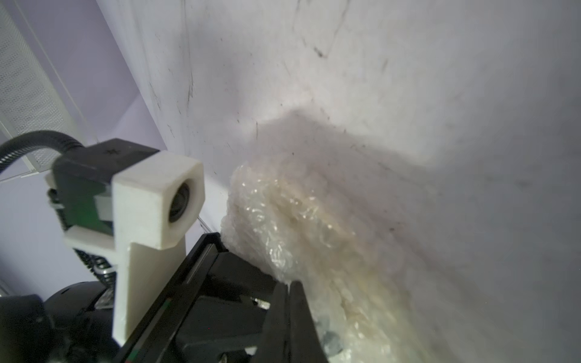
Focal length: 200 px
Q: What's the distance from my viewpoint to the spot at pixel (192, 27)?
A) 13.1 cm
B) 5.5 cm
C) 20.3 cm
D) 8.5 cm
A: A)
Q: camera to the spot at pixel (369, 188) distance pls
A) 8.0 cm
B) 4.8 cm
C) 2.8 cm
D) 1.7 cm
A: A)
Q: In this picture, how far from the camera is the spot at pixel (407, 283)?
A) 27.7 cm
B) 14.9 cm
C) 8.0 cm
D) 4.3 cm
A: C)
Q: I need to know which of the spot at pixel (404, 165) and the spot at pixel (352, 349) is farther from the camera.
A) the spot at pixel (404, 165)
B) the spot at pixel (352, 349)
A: B)
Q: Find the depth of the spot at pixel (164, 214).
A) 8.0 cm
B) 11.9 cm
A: A)
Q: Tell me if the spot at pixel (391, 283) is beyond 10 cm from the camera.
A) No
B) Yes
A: A)
